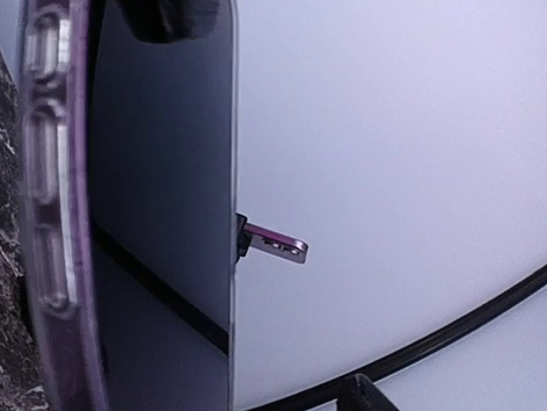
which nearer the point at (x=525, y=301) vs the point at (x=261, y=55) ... The point at (x=261, y=55).
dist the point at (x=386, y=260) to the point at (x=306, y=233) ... 16cm.
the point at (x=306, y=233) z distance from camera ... 63cm.
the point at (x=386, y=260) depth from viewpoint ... 68cm.
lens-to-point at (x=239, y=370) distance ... 70cm.
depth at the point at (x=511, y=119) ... 64cm.
